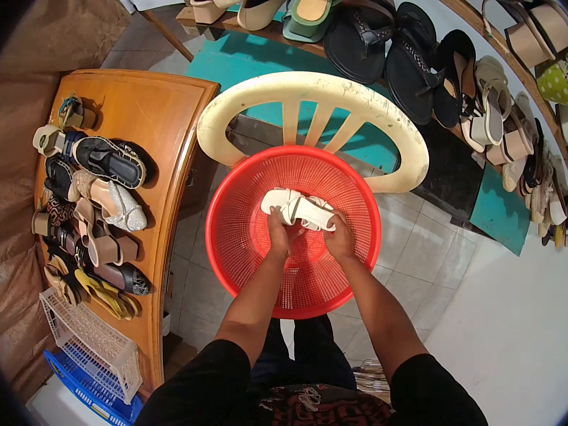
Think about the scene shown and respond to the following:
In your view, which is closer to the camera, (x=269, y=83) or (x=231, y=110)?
(x=269, y=83)

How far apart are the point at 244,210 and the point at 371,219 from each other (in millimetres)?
378

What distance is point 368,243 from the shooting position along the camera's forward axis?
58.2 cm

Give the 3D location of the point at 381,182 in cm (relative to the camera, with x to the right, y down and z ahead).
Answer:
(22.3, -7.1, 46.4)

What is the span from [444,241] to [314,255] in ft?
3.437

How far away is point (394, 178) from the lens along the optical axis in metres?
0.407

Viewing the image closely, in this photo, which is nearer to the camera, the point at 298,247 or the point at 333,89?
the point at 333,89

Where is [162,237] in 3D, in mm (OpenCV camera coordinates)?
(-268, 54, 428)

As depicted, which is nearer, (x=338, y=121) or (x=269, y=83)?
(x=269, y=83)

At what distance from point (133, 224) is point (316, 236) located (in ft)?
1.873

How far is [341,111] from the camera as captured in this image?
0.331 m

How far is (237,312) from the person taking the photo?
0.389m

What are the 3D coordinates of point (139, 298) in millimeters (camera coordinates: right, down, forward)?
(-387, 226, 456)

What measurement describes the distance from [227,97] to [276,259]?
389 mm

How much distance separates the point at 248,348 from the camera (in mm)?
317

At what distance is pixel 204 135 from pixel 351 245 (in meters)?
0.462

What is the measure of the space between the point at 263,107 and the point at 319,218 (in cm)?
35.0

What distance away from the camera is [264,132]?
108.9 cm

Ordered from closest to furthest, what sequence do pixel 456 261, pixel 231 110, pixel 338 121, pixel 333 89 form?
pixel 333 89
pixel 231 110
pixel 338 121
pixel 456 261

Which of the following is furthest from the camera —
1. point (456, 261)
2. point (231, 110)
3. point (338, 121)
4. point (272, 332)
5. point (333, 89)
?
point (456, 261)

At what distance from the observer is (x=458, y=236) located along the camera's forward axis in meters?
1.157

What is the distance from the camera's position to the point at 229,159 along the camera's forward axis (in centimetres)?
49.8

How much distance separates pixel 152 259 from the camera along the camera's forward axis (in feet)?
1.429
